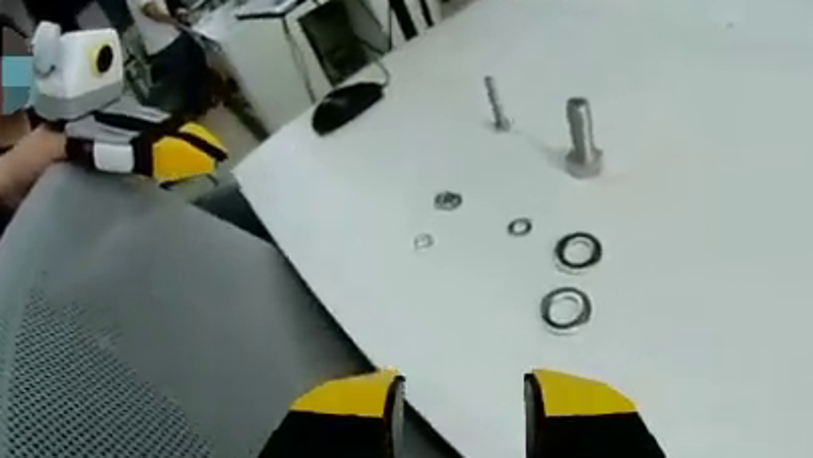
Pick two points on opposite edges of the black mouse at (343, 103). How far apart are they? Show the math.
True span ≈ 10.5 cm
Opposite edges: (314, 125), (375, 82)
Span in the image = sqrt((375 - 314)^2 + (125 - 82)^2) = 75 px
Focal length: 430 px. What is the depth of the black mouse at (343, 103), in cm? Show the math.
Distance from the camera = focal length * true span / span in the image = 430 * 10.5 / 75 = 60.2 cm
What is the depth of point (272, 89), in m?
2.09
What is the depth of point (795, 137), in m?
0.29
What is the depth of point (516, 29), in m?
0.63
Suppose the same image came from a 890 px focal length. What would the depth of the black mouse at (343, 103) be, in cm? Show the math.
Distance from the camera = focal length * true span / span in the image = 890 * 10.5 / 75 = 124.6 cm
